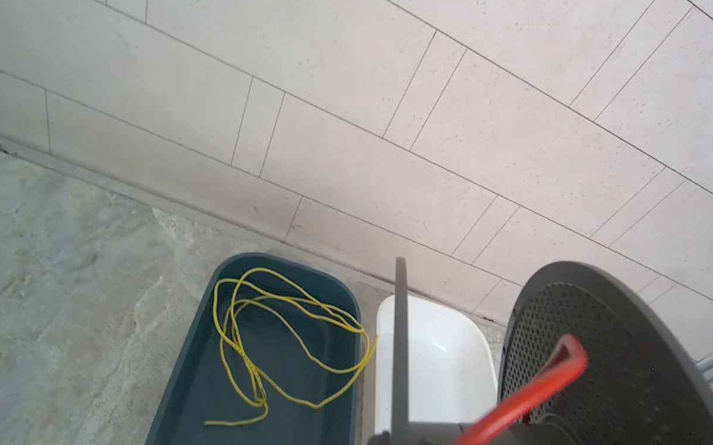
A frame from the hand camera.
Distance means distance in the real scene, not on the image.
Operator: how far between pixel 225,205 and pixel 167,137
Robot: Somewhere around 10.8cm.
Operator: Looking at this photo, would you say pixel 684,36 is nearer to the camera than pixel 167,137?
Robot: Yes
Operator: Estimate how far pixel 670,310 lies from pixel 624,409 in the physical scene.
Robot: About 70.4cm, straight-line.
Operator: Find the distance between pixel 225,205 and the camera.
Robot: About 57.2cm from the camera.
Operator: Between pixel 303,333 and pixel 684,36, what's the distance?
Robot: Just about 50.9cm.
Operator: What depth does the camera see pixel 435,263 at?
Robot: Around 60.4cm.
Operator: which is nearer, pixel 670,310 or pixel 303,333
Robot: Pixel 303,333 is nearer.
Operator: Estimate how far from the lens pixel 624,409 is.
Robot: Pixel 624,409 sits about 9.3cm away.
